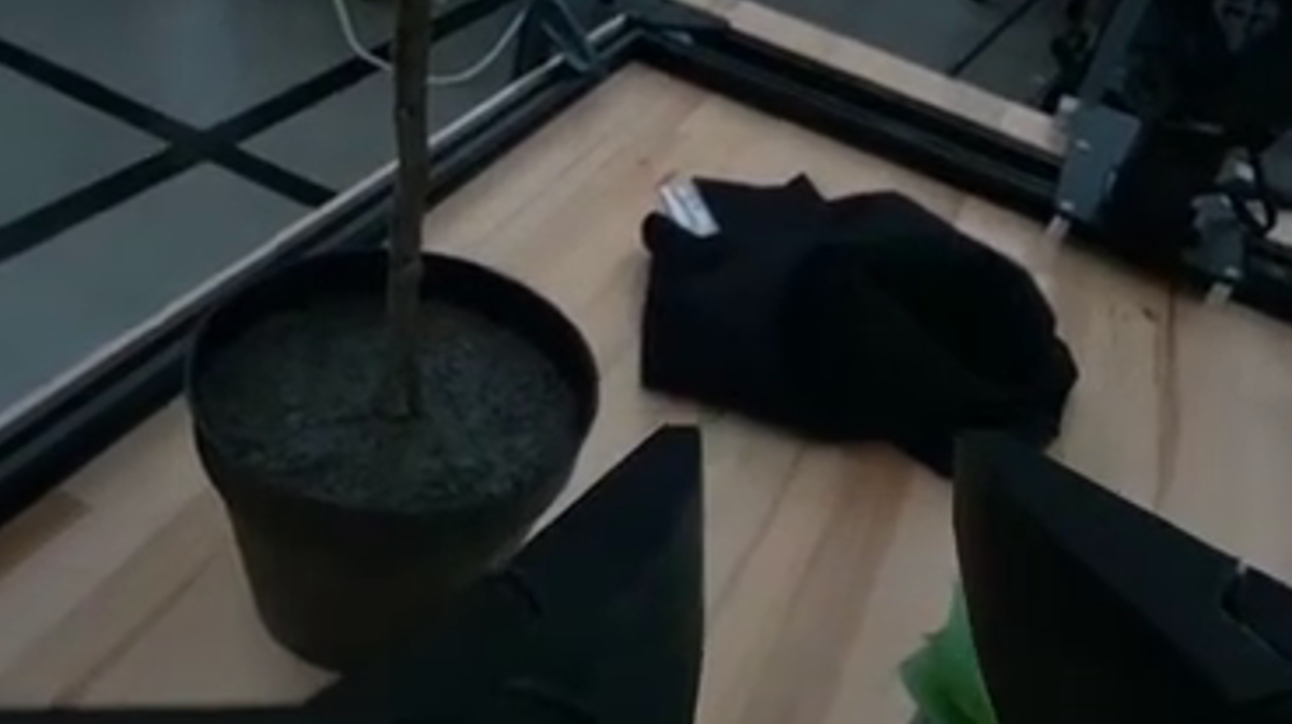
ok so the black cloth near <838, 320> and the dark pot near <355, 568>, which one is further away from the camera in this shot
The black cloth is the more distant one.
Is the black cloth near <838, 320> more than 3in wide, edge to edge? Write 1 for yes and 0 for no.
1
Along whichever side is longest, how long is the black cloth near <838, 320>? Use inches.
Somewhere around 8.5in.
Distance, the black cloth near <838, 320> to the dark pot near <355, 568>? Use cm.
I'd say 25.4cm.
